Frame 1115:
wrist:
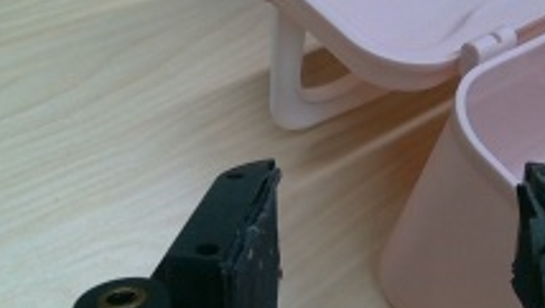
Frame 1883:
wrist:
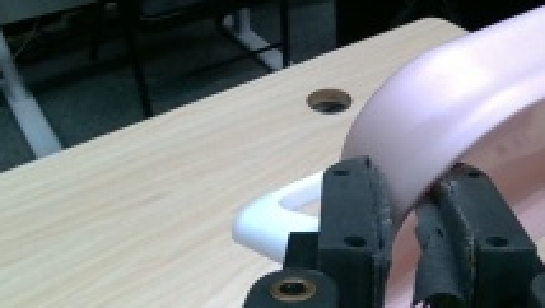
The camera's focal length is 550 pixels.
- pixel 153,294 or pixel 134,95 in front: pixel 153,294
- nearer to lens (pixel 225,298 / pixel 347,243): pixel 347,243
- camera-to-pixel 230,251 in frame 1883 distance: 444 millimetres
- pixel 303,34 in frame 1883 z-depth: 2132 millimetres
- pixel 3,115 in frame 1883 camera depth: 1760 millimetres
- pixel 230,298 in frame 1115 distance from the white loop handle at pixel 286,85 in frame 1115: 201 millimetres
